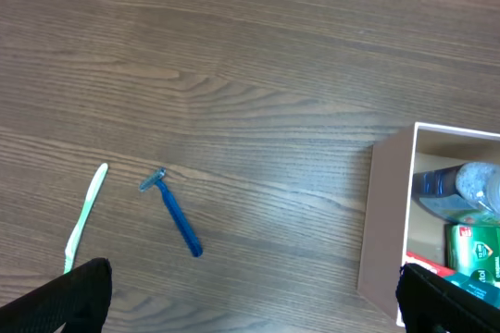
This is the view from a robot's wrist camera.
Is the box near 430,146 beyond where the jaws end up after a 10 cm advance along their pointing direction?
yes
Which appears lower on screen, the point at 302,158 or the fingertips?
In the picture, the fingertips appear lower than the point at 302,158.
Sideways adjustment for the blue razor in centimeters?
Close to 12.6 cm to the left.
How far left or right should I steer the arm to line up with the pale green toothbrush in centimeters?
Roughly 19.3 cm to the left for the pale green toothbrush.
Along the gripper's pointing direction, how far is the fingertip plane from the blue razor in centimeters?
Around 25.4 cm forward.
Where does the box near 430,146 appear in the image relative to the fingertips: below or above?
In the image, the box near 430,146 is above the fingertips.
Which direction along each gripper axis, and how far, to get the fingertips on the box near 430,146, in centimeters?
The fingertips will meet the box near 430,146 after a gripper-frame move of 20.0 cm to the right, 5.9 cm down and 25.1 cm forward.
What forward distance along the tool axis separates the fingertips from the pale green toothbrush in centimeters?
That'd be 25.8 cm.
